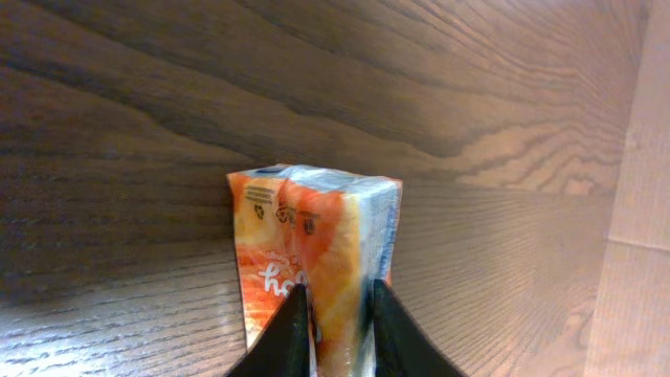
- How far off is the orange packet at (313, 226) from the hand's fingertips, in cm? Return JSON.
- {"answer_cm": 2.9}
